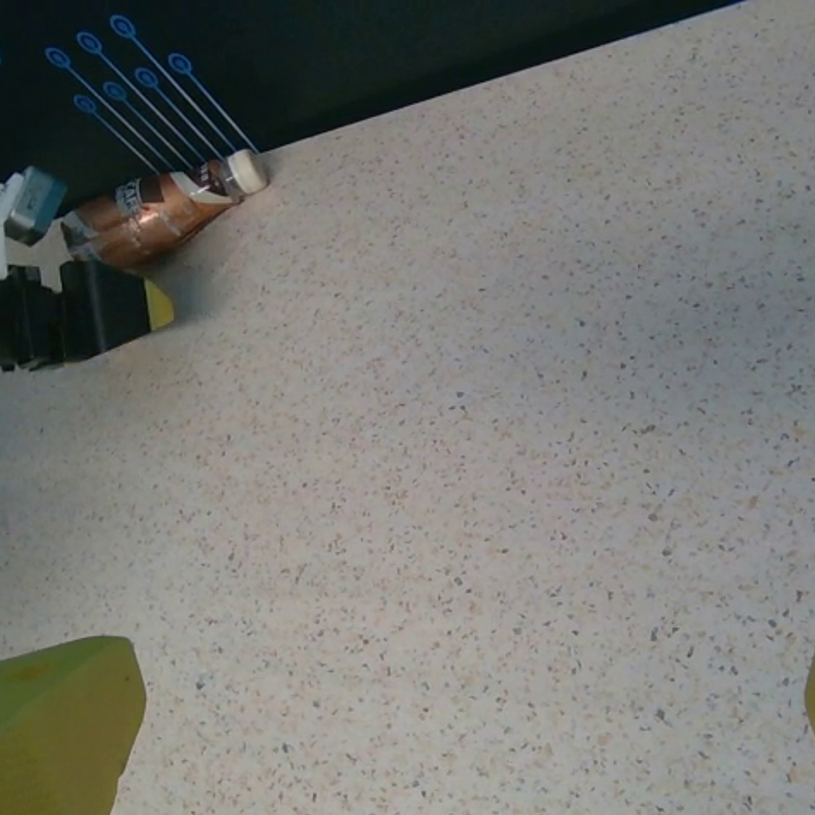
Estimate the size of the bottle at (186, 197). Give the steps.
Real span: about 17.5 cm
Edge pixels: (72, 255), (256, 163)
Apparent span = sqrt((256 - 72)^2 + (255 - 163)^2) = 206 px
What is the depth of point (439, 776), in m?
0.30
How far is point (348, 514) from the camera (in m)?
0.38
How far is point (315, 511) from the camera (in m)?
0.39
